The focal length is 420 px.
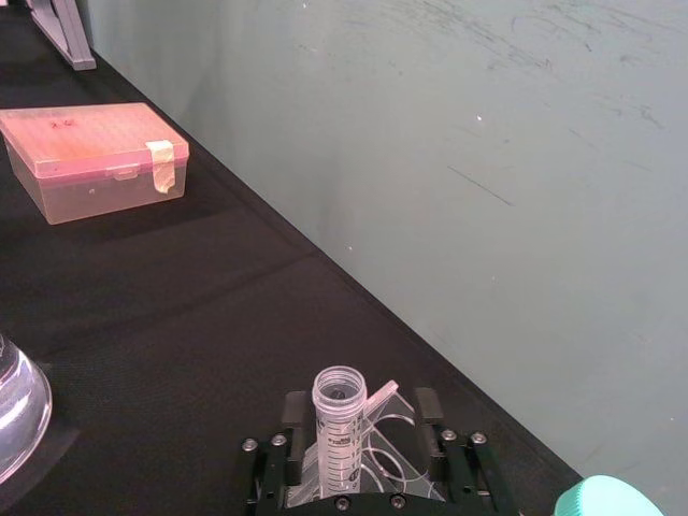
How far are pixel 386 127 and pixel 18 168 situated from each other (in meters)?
0.524

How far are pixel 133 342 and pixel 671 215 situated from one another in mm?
564

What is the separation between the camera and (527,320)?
0.655 meters

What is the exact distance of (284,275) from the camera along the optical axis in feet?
1.146

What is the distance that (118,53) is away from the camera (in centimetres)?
127.3

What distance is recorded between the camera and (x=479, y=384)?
76.3 centimetres

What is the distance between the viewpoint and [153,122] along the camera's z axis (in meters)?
0.367

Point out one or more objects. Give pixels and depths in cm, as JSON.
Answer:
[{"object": "tube", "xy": [338, 425], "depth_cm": 14.9}]

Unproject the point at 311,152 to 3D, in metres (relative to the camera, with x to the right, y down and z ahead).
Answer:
(-0.063, -0.214, 0.850)

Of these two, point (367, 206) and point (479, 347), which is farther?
point (367, 206)

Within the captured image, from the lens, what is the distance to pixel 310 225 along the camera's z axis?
0.936 metres

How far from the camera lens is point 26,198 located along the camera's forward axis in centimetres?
33.4

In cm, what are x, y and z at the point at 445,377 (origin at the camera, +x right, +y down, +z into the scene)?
(7.7, 8.9, 31.5)

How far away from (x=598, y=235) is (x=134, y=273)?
0.539 m

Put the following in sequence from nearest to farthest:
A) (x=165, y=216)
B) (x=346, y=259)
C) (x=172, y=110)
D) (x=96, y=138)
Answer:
(x=96, y=138) < (x=165, y=216) < (x=346, y=259) < (x=172, y=110)

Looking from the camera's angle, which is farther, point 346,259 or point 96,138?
point 346,259

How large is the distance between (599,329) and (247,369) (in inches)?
20.47

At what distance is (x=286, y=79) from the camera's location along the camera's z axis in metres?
0.824
